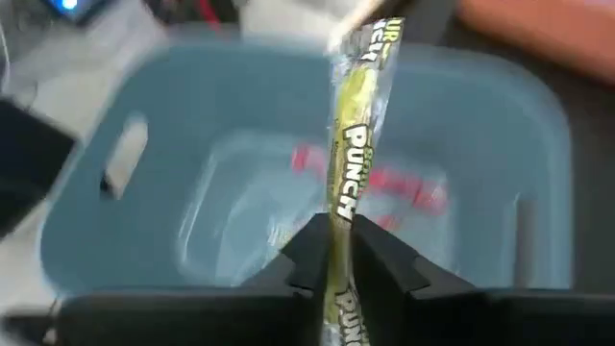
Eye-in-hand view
For the slim candy stick at pixel (353, 144) to get to the blue-grey bin at pixel (86, 208), it must be dragged across the image to the left.
the blue-grey bin at pixel (86, 208) is the destination; in depth from the camera, the slim candy stick at pixel (353, 144) goes farther
Gripper direction (vertical, image) to get closer to the slim candy stick at pixel (353, 144): up.
The answer for where the blue-grey bin at pixel (86, 208) is vertically in the image relative to the slim candy stick at pixel (353, 144) is down.
